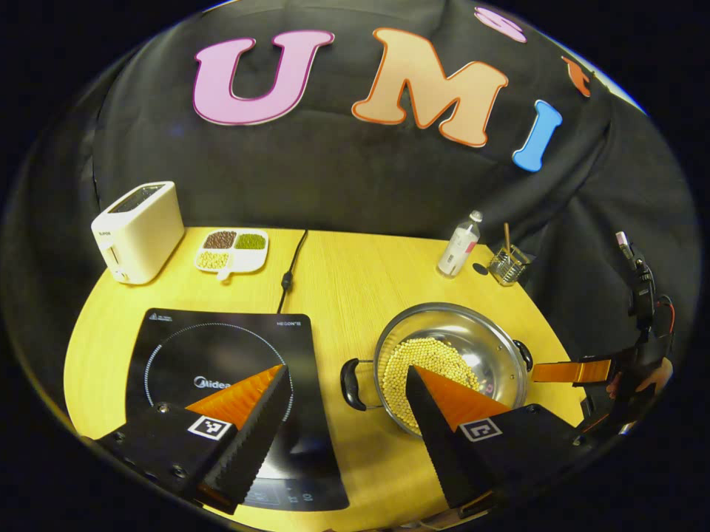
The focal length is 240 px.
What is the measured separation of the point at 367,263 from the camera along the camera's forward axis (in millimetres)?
540

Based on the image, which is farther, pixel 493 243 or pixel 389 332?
pixel 493 243

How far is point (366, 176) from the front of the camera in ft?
1.601

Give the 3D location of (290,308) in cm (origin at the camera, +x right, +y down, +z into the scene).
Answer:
(-11.3, 8.4, 39.7)

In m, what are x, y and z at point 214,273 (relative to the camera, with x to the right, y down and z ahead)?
(-0.284, 0.015, 0.420)

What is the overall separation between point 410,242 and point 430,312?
1.147 ft

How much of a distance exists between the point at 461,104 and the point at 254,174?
1.588ft

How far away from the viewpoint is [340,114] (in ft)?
1.220

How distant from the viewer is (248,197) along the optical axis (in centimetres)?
48.8

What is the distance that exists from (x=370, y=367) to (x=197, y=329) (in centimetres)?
26.6

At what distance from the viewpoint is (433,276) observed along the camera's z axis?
54.6 cm

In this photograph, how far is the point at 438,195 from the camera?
21.54 inches

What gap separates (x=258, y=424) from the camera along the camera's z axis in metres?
0.078

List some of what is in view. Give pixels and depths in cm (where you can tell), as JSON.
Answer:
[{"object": "cream toaster", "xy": [136, 229]}, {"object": "yellow table", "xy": [350, 296], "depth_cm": 44.7}, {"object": "steel pot", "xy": [468, 347], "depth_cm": 33.6}, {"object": "stick", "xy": [506, 235], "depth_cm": 56.1}, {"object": "small bottle", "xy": [460, 253], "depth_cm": 49.4}, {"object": "black induction cooktop", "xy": [217, 355], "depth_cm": 24.7}]

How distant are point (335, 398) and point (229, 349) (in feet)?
0.531

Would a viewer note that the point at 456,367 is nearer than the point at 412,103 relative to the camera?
Yes

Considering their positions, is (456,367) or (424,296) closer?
(456,367)

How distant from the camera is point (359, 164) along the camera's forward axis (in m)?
0.464
